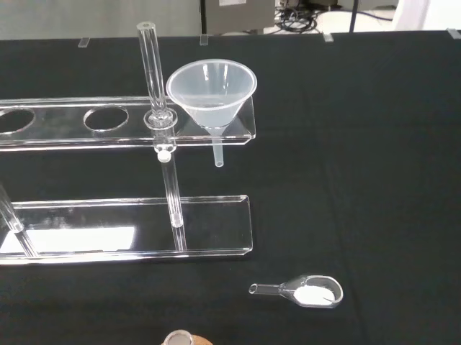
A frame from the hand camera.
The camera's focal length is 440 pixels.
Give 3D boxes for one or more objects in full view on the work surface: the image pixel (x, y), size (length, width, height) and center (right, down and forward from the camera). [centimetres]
clear glass scoop: [307, 291], [10.4, 3.1, 1.5], [7.6, 13.9, 51.2] cm

